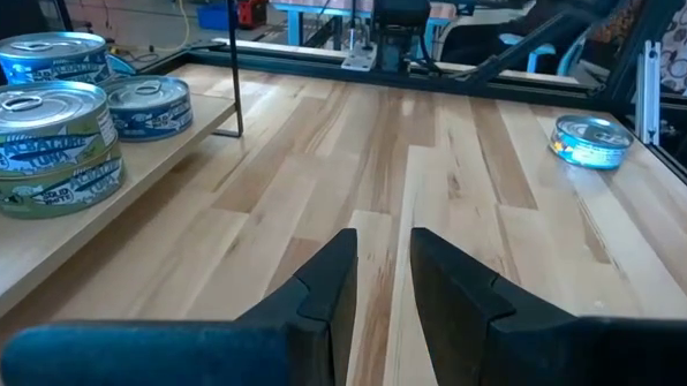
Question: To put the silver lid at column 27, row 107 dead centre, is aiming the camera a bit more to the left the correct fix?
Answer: Yes

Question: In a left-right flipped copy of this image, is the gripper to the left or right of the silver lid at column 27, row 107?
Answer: Left

